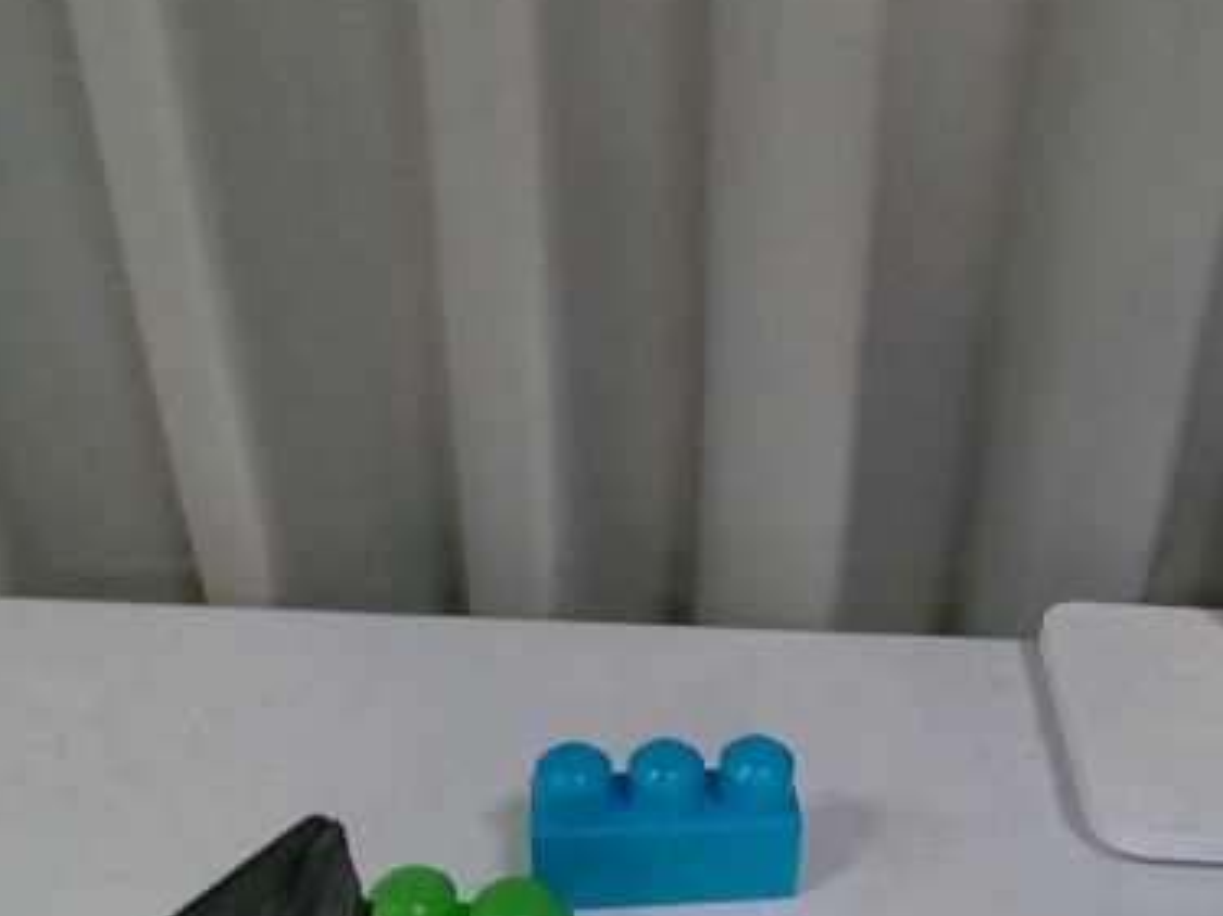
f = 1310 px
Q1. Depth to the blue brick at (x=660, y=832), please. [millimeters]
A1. roughly 459 mm

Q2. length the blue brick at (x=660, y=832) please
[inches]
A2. roughly 3.7 in

